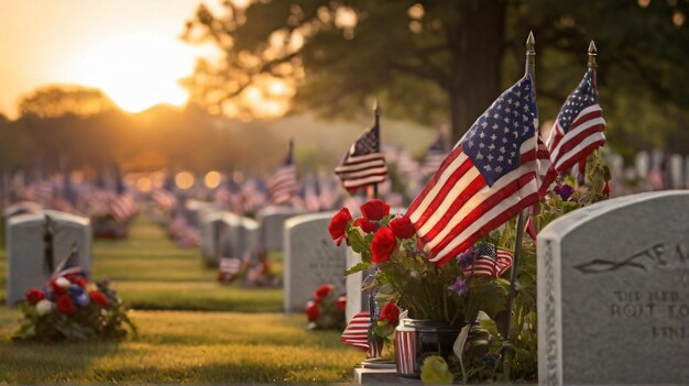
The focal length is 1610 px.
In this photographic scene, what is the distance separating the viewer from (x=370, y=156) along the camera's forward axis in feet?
59.2

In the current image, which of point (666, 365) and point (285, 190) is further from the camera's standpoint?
point (285, 190)

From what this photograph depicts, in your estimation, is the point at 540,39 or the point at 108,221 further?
the point at 108,221

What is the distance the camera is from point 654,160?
226 ft

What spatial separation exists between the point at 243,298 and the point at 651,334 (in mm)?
14819

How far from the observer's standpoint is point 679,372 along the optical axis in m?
9.80

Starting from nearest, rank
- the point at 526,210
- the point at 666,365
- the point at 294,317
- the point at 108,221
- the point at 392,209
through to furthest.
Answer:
the point at 666,365 < the point at 526,210 < the point at 392,209 < the point at 294,317 < the point at 108,221

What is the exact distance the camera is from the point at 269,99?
44531 millimetres

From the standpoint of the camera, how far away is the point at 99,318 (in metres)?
16.8

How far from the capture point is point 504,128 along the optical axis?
34.8 feet

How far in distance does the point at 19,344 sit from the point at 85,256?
5.81 metres

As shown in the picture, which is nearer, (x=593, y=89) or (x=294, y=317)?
(x=593, y=89)

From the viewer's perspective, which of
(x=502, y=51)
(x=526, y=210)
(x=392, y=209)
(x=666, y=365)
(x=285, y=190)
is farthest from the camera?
(x=502, y=51)

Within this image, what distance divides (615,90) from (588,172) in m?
30.7

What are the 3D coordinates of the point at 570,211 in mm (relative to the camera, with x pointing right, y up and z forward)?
(1565, -129, 11164)

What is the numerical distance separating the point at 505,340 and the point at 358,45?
96.1ft

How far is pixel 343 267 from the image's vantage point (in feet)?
66.2

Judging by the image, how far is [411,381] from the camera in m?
11.0

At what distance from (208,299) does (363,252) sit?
1216 cm

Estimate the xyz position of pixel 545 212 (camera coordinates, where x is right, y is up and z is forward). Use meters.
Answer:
(1.50, -0.15, 12.09)

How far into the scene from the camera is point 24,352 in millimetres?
15141

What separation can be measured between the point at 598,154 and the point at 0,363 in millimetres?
5436

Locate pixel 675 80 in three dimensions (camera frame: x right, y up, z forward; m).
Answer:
(8.22, 2.79, 40.09)
